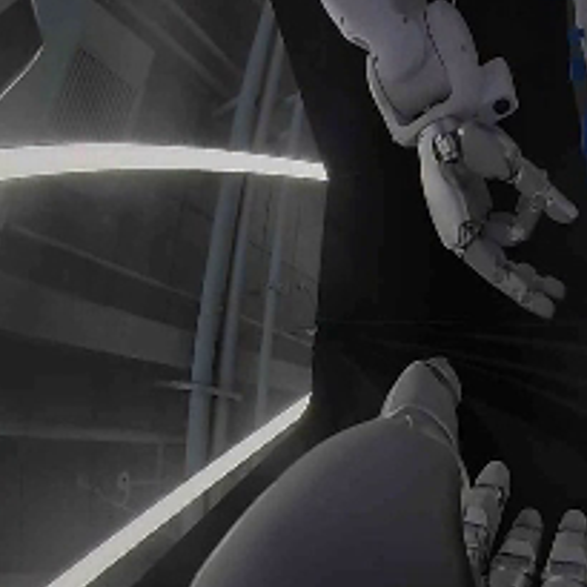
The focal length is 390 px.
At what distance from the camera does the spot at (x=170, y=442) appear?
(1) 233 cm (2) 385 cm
(1) 233 cm
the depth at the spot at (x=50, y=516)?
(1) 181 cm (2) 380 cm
(1) 181 cm
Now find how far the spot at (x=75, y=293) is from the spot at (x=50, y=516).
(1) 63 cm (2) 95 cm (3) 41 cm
(2) 95 cm
